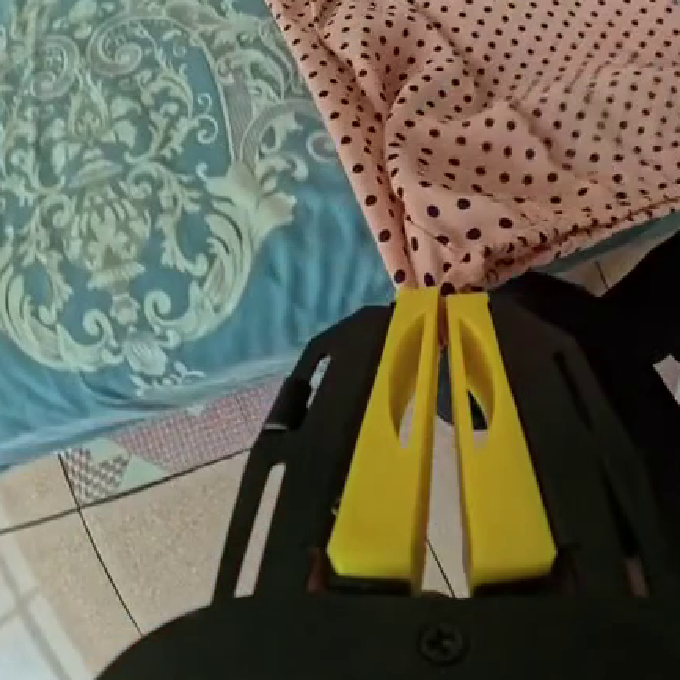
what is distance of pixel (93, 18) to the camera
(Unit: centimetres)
~36.7 cm
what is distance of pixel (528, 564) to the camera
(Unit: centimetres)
~6.0 cm
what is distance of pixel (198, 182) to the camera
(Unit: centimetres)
~34.9 cm
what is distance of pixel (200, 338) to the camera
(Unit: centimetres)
~34.5 cm
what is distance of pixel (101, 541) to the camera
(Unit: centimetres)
~88.2 cm
